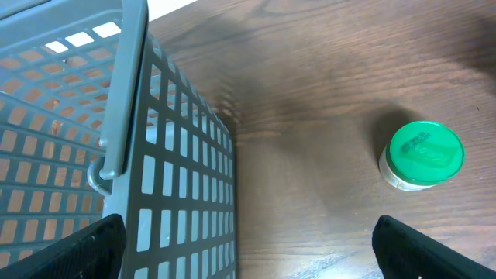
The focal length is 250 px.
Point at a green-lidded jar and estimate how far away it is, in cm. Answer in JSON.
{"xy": [422, 157], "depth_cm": 24.9}
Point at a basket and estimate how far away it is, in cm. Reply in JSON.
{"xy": [112, 130], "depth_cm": 13.0}
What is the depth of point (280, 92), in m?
0.417
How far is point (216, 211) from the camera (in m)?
0.279
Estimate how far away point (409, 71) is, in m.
0.360
